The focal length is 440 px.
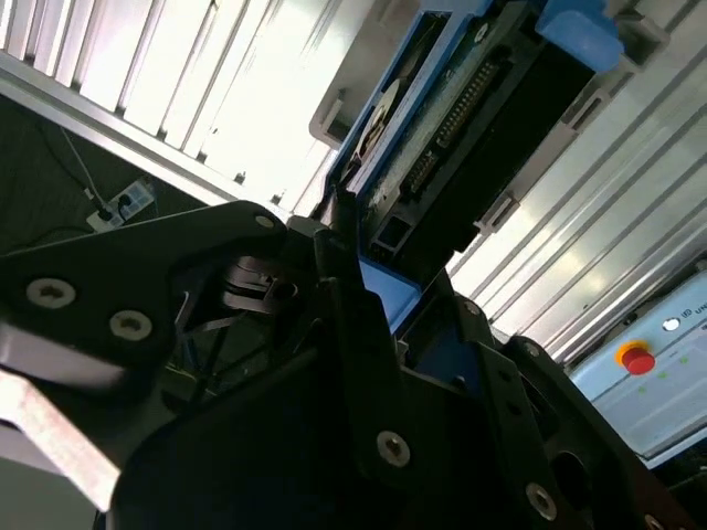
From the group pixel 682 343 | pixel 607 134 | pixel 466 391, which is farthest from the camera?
pixel 682 343

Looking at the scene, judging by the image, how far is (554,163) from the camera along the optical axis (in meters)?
0.413

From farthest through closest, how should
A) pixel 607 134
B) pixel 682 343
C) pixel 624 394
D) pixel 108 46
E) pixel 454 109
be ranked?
pixel 624 394
pixel 682 343
pixel 607 134
pixel 108 46
pixel 454 109

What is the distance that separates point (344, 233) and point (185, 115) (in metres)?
0.337

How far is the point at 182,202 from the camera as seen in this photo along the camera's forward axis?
132.8 centimetres

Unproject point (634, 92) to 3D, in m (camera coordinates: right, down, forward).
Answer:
(0.248, -0.150, 0.380)

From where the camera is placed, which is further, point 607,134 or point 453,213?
point 607,134

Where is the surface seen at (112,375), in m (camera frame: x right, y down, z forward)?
(-0.033, 0.016, 0.061)

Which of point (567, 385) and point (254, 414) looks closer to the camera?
point (254, 414)

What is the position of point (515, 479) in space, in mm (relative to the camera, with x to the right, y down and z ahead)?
(26, 35, 69)

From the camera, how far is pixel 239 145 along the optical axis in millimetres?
410

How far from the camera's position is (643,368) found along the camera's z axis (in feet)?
1.515

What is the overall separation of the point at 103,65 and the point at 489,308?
0.452 m

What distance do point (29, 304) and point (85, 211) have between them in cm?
151.5

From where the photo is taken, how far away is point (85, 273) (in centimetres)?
7.0

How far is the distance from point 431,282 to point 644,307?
0.453 meters

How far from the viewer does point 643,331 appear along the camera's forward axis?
463 mm

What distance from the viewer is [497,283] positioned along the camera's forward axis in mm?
482

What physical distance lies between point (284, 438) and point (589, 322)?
0.529 metres

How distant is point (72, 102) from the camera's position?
15.27 inches

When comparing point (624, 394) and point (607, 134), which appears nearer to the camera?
point (607, 134)

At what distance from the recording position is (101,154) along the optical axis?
1.263 metres

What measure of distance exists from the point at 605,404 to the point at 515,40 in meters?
0.544
